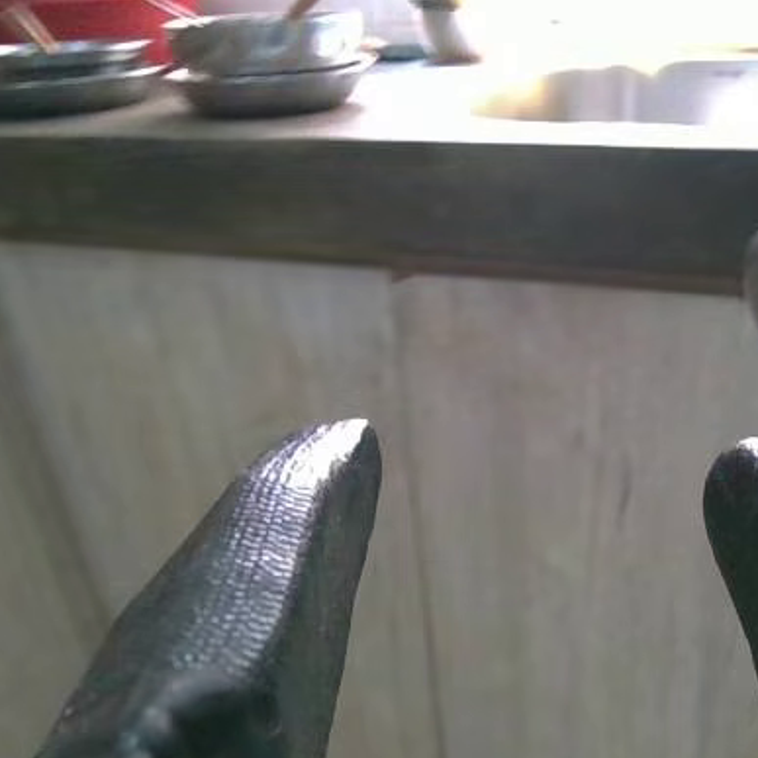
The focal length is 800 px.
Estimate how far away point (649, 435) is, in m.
0.555
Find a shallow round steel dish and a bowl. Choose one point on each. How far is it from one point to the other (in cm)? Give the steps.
Shallow round steel dish: pixel (300, 93), depth ≈ 59.2 cm
Bowl: pixel (253, 44), depth ≈ 56.9 cm
Gap in the image plane ≈ 3.9 cm
Depth gap = 59.2 − 56.9 = 2.3 cm
Total distance = √(gap in the image plane² + depth gap²) = √(3.9² + 2.3²) = 4.5 cm
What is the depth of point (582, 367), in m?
0.546
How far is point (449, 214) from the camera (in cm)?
50.8
